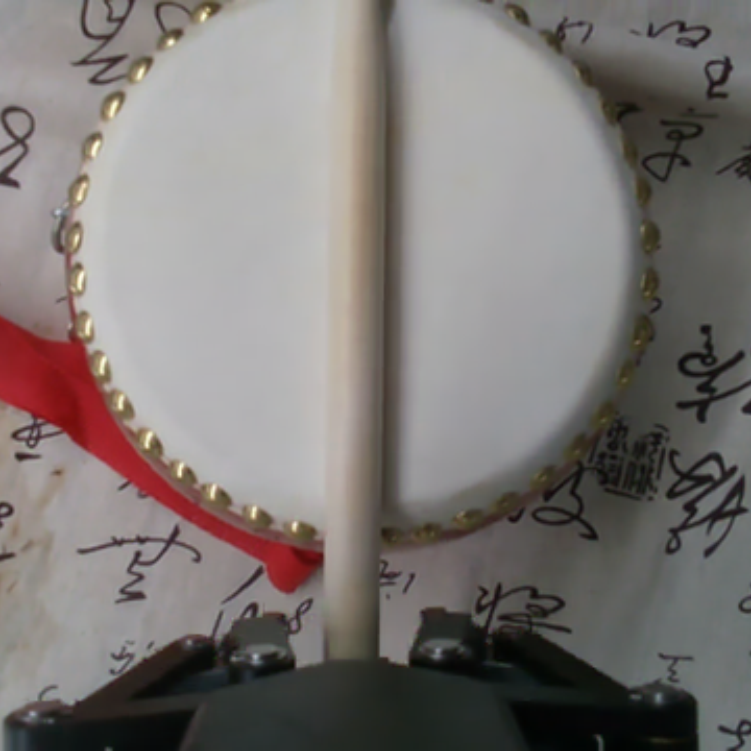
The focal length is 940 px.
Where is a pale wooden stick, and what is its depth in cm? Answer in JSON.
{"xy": [355, 178], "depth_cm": 24.3}
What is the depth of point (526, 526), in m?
0.367
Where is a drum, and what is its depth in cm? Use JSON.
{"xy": [188, 236], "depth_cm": 24.9}
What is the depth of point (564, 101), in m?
0.255
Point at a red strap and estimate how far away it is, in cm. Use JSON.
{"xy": [26, 368], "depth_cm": 34.8}
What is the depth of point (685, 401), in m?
0.370
